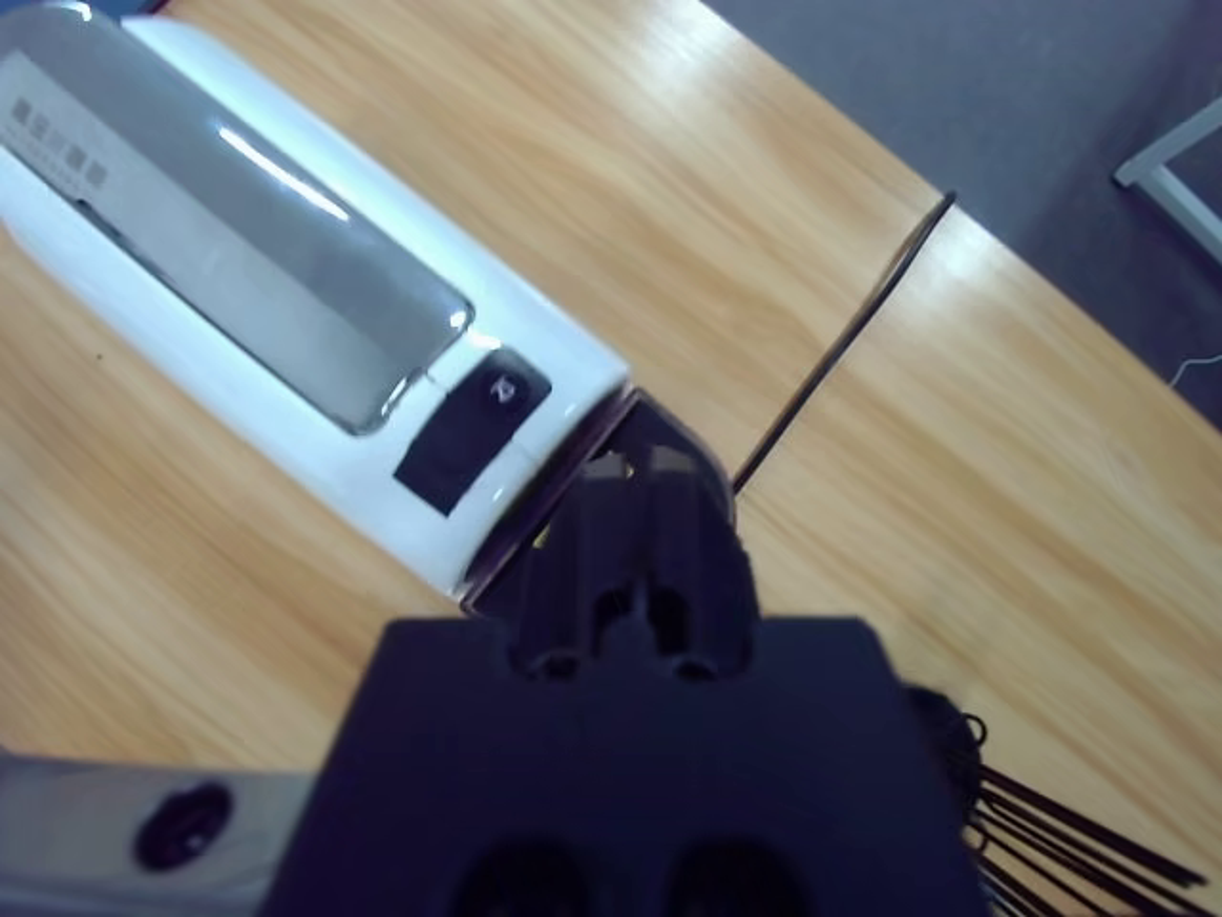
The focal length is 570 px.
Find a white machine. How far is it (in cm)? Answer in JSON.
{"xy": [264, 262], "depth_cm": 15.7}
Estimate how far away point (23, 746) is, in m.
0.327
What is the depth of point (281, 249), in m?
0.158
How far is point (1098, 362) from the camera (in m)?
0.418
